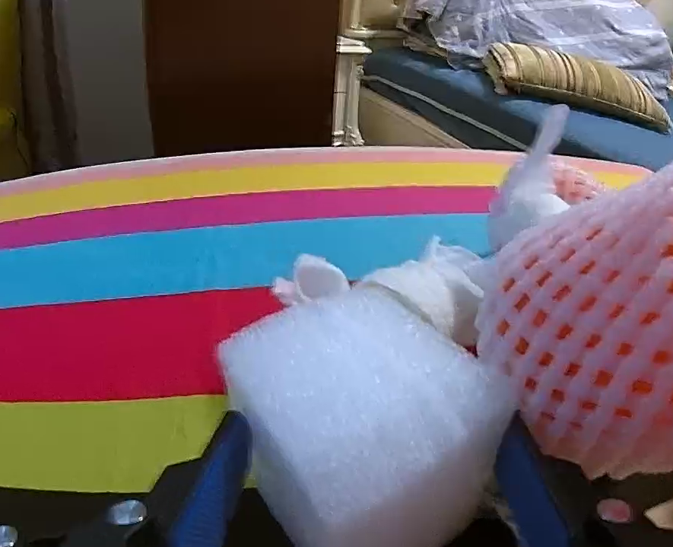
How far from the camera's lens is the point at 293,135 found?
689 mm

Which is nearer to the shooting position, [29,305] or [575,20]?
[29,305]

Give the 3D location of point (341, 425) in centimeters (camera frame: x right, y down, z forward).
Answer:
(0.1, 3.2, 9.7)

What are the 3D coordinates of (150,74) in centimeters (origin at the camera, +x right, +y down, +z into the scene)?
(-25.4, -27.1, 56.3)

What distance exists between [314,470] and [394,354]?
3.6 centimetres

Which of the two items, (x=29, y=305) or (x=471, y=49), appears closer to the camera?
(x=29, y=305)

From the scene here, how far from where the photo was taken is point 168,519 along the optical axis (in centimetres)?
7.1

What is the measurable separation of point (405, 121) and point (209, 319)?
1.479m

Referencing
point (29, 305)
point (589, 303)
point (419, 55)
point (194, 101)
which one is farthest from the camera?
point (419, 55)

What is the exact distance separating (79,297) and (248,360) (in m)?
0.174

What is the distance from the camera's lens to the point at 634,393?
0.255 ft

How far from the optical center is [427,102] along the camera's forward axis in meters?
1.455

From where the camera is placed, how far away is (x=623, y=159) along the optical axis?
88.2 centimetres

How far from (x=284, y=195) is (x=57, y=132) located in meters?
1.494

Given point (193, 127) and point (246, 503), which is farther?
point (193, 127)

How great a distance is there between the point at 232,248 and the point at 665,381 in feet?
0.785

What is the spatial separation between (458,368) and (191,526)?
0.228ft

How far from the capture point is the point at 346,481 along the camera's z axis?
8.9 centimetres

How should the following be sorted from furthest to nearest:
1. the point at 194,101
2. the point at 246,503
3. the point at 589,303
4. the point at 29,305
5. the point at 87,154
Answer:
1. the point at 87,154
2. the point at 194,101
3. the point at 29,305
4. the point at 246,503
5. the point at 589,303

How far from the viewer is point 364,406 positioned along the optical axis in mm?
100

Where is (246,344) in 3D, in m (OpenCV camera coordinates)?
(-0.023, 0.017, 0.114)

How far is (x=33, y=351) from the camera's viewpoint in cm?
19.8

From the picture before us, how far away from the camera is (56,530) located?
0.128 metres
